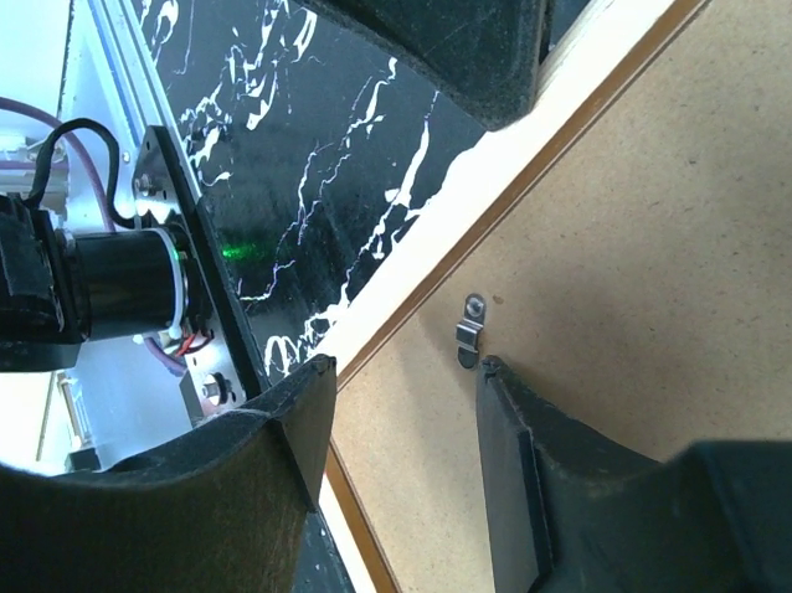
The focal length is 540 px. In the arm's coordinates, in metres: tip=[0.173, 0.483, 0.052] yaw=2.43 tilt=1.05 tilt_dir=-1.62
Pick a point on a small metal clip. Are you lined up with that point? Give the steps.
Small metal clip: at (471, 325)
Going straight down, the gripper lands at: (454, 355)
Error right in the image ≈ 0.007 m
Error up in the image ≈ 0.010 m
Image right, in the arm's axes = (cos(yaw), sin(yaw)) = (cos(2.43), sin(2.43)) = (-0.757, 0.653)
Image up, in the arm's axes = (-sin(yaw), cos(yaw)) = (-0.653, -0.757)
Move = error right · image right + error up · image up = 0.007 · (-0.757, 0.653) + 0.010 · (-0.653, -0.757) = (-0.012, -0.003) m
Target = tip + move = (0.173, 0.483) + (-0.012, -0.003) = (0.161, 0.480) m
Distance to move = √((-0.012)² + (-0.003)²) = 0.012 m
Lined up (within 0.02 m)? 0.012 < 0.02, so yes
